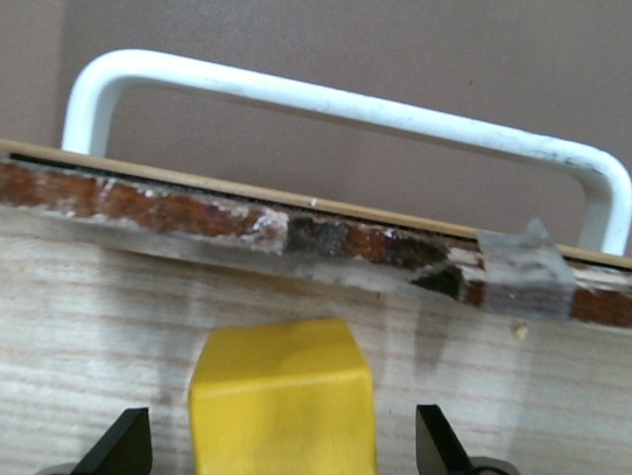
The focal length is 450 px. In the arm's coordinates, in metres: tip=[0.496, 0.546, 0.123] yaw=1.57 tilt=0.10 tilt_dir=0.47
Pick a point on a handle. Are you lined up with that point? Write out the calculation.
Handle: pixel (344, 104)
Going straight down, the gripper lands at: (283, 414)
Error right in the image ≈ 0.019 m
Error up in the image ≈ 0.105 m
Image right, in the arm's axes = (cos(yaw), sin(yaw)) = (cos(1.57), sin(1.57)) = (0.001, 1.000)
Image up, in the arm's axes = (-sin(yaw), cos(yaw)) = (-1.000, 0.001)
Move = error right × image right + error up × image up = 0.019 × (0.001, 1.000) + 0.105 × (-1.000, 0.001) = (-0.105, 0.019) m
Goal = tip + move = (0.496, 0.546) + (-0.105, 0.019) = (0.391, 0.565) m
Distance to move = √((-0.105)² + 0.019²) = 0.107 m
Lined up (within 0.02 m)? 0.107 ≥ 0.02, so no
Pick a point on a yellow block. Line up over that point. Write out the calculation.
Yellow block: pixel (282, 424)
Going straight down, the gripper lands at: (283, 414)
Error right in the image ≈ 0.001 m
Error up in the image ≈ 0.024 m (measured parallel to the ground, though from here the point appears below the landing spot)
Image right, in the arm's axes = (cos(yaw), sin(yaw)) = (cos(1.57), sin(1.57)) = (0.001, 1.000)
Image up, in the arm's axes = (-sin(yaw), cos(yaw)) = (-1.000, 0.001)
Move = error right × image right + error up × image up = 0.001 × (0.001, 1.000) + 0.024 × (-1.000, 0.001) = (-0.024, 0.001) m
Goal = tip + move = (0.496, 0.546) + (-0.024, 0.001) = (0.472, 0.547) m
Distance to move = √((-0.024)² + 0.001²) = 0.024 m
Lined up already (within 0.02 m)? 0.024 ≥ 0.02, so no
